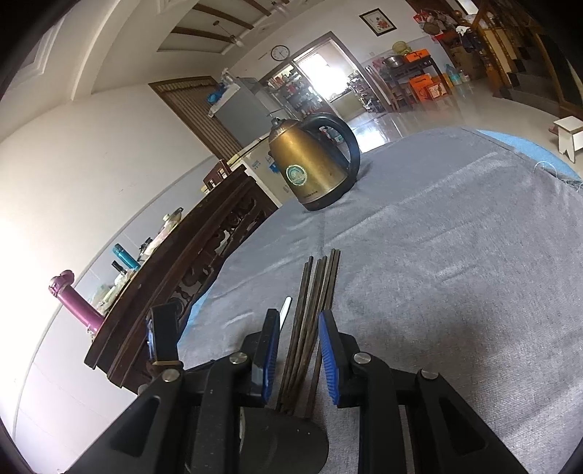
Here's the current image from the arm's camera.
- Tell me if the dark cup @ column 277, row 438 is farther away than the spot at pixel column 348, row 83. (yes/no)
- No.
- Which of these two is further from the camera: the spot at pixel column 460, row 148, the spot at pixel column 140, row 222?
- The spot at pixel column 140, row 222, by depth.
- Could you estimate how much farther the spot at pixel column 210, row 335 is from the camera than the spot at pixel column 164, row 359 (centimeters)?
- Estimated 26.5cm.
- Of the spot at pixel column 243, row 69 and the spot at pixel column 226, row 183, is the latter farther from the camera? (yes/no)
- No.
